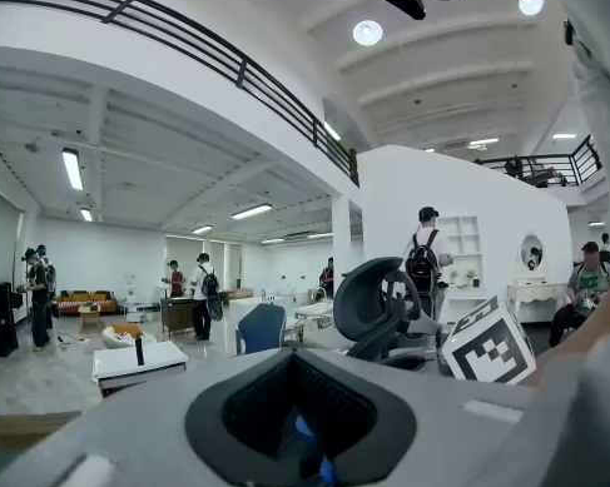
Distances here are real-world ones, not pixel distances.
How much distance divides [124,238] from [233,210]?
3336mm

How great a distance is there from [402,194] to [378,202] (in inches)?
19.38

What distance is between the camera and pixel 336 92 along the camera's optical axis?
3745mm

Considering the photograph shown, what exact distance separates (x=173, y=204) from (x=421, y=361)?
194.49 inches

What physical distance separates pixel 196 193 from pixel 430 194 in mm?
4506

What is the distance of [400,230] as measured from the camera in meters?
3.403

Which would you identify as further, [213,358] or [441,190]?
[441,190]

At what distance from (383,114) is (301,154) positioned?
5.435 meters

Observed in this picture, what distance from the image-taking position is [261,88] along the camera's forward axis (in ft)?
6.738

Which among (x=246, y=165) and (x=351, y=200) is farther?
(x=351, y=200)

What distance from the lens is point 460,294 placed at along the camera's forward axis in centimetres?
258.6

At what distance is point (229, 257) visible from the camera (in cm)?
600.5

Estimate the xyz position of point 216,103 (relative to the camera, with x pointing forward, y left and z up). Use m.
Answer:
(1.327, 0.732, 1.220)

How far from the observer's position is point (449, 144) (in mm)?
6423

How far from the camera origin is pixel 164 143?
72.76 inches

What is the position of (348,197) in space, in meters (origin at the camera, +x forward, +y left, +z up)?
(3.471, -0.816, 0.865)

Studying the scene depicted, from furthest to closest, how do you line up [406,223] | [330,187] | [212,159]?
[406,223]
[330,187]
[212,159]

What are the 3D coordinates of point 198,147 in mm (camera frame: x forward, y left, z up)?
(2058, 1316, 1246)

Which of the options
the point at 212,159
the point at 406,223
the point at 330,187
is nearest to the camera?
the point at 212,159

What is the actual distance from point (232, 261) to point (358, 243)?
4.170m

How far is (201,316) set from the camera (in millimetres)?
3153

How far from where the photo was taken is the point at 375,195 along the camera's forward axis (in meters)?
3.825

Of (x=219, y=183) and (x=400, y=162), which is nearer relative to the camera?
(x=219, y=183)
